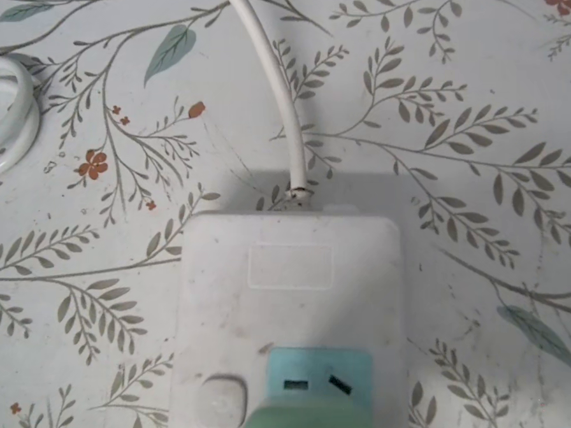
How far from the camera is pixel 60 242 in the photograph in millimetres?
191

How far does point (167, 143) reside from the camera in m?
0.196

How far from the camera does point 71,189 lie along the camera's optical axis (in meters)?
0.196

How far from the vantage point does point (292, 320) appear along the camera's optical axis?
0.148m

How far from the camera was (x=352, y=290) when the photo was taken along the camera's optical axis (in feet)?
0.484

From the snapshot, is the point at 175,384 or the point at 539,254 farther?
the point at 539,254

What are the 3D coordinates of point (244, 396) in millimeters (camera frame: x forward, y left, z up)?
(142, 13, -57)

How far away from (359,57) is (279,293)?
10.9cm

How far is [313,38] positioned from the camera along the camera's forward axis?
199 mm

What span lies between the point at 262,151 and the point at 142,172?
0.175 ft

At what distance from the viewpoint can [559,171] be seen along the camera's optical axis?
0.567 ft

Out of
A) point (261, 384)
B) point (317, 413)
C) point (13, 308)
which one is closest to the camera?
point (317, 413)

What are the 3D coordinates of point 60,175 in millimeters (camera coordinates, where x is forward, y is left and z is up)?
(198, 99, 16)

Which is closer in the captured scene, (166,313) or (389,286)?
(389,286)

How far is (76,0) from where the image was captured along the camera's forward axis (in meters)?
0.218

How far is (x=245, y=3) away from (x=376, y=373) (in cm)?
15.3

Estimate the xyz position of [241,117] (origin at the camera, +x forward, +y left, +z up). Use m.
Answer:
(0.195, 0.019, 0.040)

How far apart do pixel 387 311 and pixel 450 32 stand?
12.5cm

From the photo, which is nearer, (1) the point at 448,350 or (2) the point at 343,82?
(1) the point at 448,350

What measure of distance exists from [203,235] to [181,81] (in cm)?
8.1

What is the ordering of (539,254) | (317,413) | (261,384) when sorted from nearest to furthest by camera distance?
(317,413) < (261,384) < (539,254)

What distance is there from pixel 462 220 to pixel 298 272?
0.243ft

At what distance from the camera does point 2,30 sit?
0.719 ft
